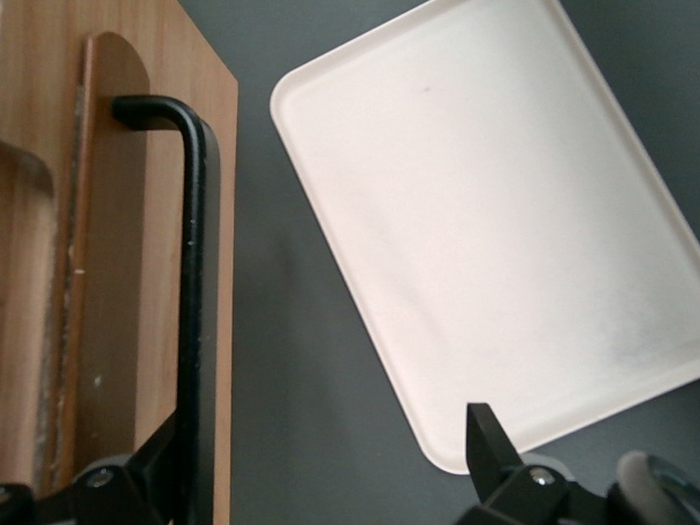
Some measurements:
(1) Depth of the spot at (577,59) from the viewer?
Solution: 0.383 m
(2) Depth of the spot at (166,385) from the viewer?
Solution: 0.172 m
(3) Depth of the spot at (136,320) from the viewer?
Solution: 0.154 m
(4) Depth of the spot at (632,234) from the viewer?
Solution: 0.365 m
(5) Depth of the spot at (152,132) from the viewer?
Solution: 0.169 m
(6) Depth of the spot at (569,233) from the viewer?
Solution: 0.372 m
